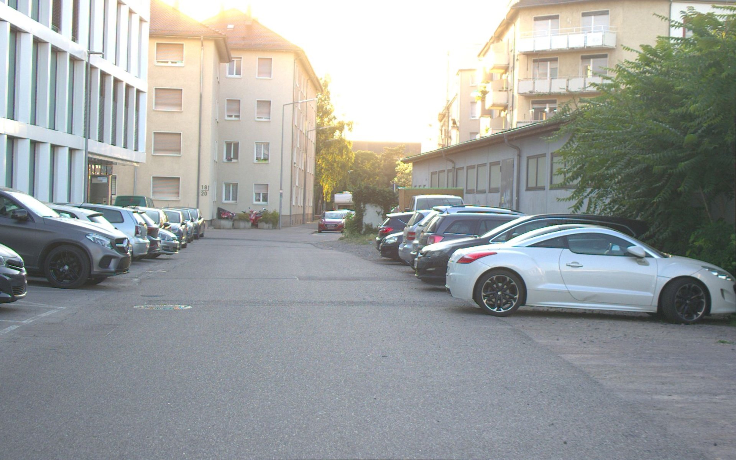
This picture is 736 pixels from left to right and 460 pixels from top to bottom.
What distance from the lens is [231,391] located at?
10630 mm

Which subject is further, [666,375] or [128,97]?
[128,97]

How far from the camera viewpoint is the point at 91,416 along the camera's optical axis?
9315 millimetres

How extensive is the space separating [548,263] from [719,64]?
3.82 metres

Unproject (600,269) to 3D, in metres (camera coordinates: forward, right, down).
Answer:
(18.55, 3.31, 0.62)

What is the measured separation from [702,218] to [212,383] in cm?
1336

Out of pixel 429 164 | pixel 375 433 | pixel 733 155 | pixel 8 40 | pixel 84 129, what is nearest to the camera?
pixel 375 433

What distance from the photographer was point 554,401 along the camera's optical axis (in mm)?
10254

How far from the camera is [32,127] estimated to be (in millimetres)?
41764

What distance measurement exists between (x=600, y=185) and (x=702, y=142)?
250 inches

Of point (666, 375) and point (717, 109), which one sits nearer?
point (666, 375)

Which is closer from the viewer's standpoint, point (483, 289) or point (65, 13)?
point (483, 289)

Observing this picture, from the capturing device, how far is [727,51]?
18732 millimetres

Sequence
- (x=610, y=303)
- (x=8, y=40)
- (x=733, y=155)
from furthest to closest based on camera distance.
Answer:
(x=8, y=40) → (x=733, y=155) → (x=610, y=303)

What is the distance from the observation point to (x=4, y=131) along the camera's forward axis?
39791 mm

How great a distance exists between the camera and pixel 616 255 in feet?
61.1

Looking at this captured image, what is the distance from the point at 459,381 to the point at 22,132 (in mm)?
32930

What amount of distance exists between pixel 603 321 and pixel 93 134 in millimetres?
35384

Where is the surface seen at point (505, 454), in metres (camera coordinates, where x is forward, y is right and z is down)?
(8.16, 0.87, 1.41)

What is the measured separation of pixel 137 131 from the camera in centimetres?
6067

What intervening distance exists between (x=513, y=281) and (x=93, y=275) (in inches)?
318

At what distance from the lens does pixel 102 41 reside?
5305 cm

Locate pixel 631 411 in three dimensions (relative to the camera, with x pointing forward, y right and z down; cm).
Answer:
(980, 199, 138)
